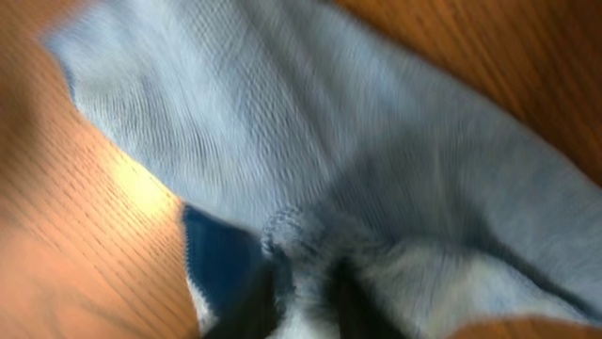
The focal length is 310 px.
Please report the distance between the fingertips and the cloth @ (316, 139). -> ~0.084 metres
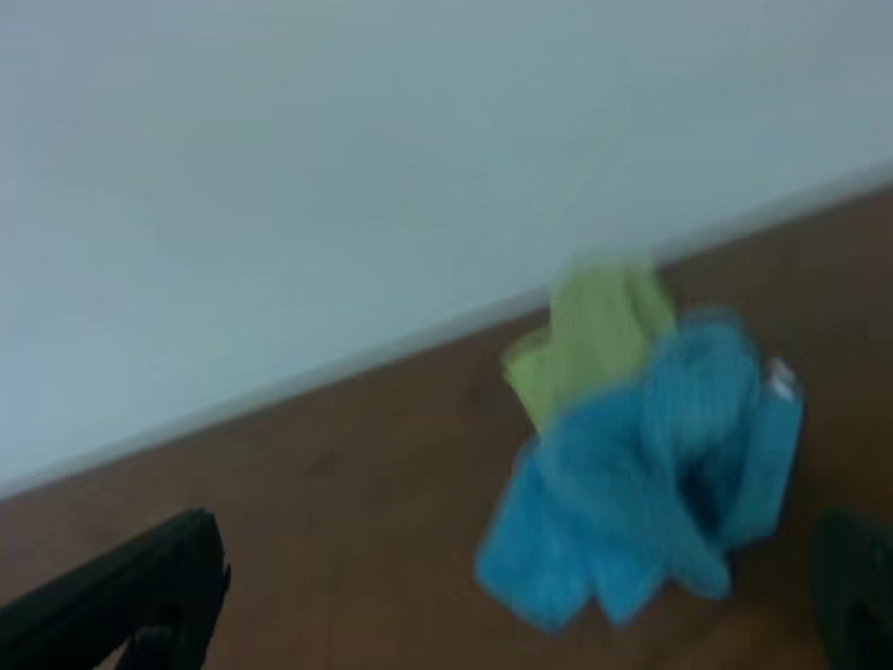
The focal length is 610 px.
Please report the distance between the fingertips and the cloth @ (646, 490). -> ~0.254 metres
